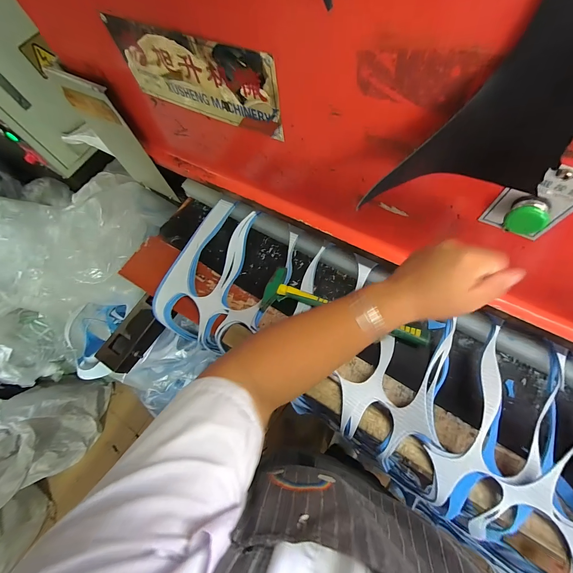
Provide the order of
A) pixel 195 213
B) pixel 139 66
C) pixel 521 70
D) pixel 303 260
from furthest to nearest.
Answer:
1. pixel 195 213
2. pixel 303 260
3. pixel 139 66
4. pixel 521 70

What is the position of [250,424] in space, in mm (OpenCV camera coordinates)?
(-32, 126, 249)

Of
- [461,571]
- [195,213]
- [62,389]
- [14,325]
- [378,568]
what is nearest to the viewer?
[378,568]

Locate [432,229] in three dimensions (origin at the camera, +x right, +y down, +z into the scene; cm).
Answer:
(28.3, -11.0, 52.8)

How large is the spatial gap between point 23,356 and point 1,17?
966 mm

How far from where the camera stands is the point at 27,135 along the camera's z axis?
829mm

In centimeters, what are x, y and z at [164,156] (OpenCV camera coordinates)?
(-26.3, -28.2, 58.9)

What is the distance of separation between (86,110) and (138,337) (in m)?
0.495

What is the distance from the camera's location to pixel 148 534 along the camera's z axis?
0.524 ft

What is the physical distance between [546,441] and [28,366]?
4.480 feet

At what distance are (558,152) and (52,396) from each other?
1.525m

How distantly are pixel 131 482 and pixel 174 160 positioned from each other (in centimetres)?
58.6

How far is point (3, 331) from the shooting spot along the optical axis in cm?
95.0

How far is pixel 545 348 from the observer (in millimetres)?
429

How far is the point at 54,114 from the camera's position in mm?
886

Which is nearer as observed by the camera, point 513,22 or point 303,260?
point 513,22

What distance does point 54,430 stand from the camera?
114.9 cm

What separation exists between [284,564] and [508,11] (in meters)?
0.386

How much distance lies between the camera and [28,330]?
0.960m

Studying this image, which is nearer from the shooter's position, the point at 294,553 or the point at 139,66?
the point at 294,553

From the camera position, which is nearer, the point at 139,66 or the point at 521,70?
the point at 521,70

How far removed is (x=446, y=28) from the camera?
0.198 metres

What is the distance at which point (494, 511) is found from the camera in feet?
1.139
